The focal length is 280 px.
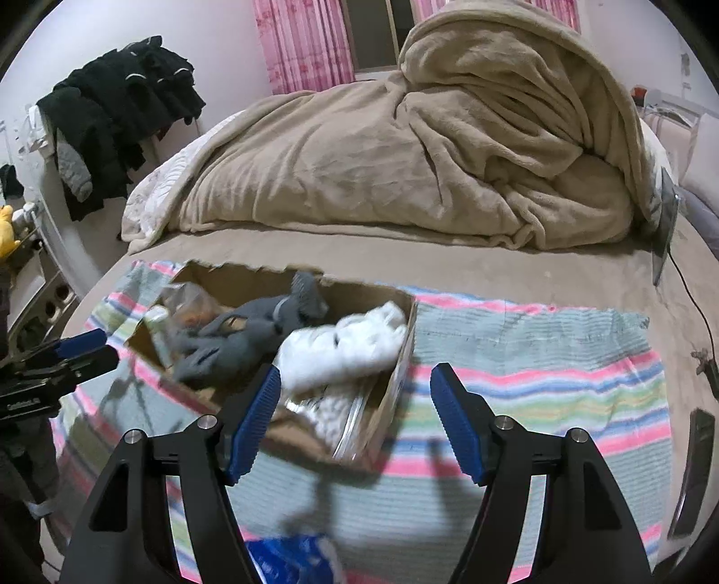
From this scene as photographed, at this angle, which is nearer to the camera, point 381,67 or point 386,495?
point 386,495

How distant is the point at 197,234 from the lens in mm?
546

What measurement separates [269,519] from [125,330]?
0.368 metres

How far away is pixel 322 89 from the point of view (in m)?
2.166

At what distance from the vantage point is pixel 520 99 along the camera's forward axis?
25.7 cm

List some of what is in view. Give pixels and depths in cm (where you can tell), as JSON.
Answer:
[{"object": "grey socks", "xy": [252, 327], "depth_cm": 21.4}, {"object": "cable", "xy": [695, 303]}, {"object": "dark phone", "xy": [692, 471]}, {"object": "white socks", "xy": [346, 346], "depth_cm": 17.1}, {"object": "blue plastic bag", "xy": [292, 557]}]

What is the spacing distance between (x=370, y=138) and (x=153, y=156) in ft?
5.360

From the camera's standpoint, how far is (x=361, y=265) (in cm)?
37.9

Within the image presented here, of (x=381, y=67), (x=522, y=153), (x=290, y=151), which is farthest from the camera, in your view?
(x=381, y=67)

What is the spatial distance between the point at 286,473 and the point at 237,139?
2.208 ft

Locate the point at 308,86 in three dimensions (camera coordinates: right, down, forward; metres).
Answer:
(-0.473, -2.079, 2.173)

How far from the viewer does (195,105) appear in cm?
124.7

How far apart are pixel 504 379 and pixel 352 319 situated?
145 millimetres

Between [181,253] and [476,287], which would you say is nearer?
[476,287]

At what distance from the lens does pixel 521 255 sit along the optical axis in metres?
0.353

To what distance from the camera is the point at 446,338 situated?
239mm

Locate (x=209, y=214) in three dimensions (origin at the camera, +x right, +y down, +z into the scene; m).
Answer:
(-0.311, -0.169, 0.513)

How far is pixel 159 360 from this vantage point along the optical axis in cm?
24.1
